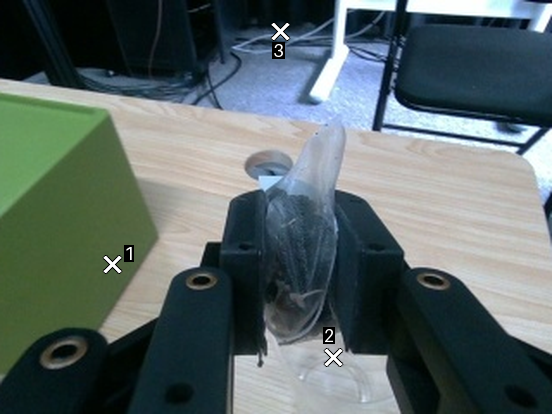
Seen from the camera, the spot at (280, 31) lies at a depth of 78.2 inches.
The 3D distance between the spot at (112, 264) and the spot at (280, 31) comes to 78.0 inches.
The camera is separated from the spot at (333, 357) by 9.7 inches.
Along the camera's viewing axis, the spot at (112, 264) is 10.5 inches out.
